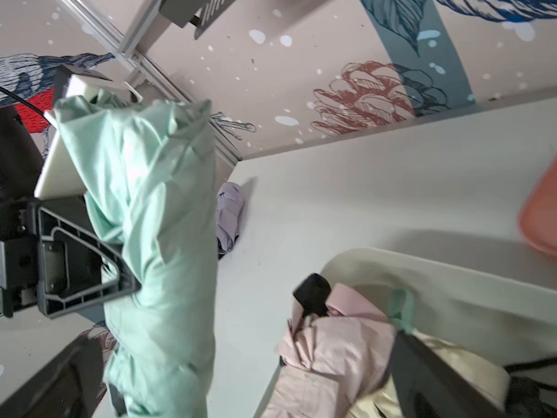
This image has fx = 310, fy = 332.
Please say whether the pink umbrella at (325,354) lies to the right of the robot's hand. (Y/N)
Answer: Y
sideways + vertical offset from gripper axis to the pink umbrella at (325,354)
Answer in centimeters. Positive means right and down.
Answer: [6.8, 15.3]
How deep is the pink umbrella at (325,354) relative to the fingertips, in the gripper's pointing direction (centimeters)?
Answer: 10.6
